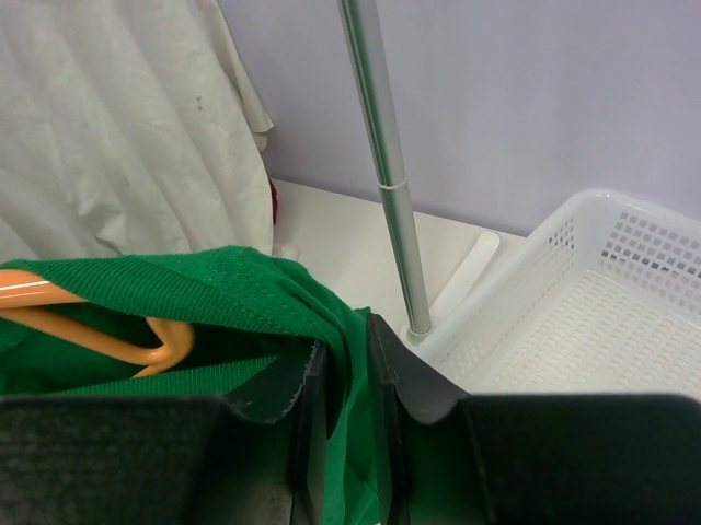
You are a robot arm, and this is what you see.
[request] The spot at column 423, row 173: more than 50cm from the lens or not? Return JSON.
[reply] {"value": true}
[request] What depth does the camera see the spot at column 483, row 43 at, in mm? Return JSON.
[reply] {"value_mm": 433}
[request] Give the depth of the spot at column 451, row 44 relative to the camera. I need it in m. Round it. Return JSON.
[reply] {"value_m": 0.45}
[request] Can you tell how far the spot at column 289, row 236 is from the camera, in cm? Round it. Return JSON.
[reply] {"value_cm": 68}
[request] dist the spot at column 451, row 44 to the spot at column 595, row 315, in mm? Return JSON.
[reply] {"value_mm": 348}
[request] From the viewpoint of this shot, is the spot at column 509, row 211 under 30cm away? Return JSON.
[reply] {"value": false}
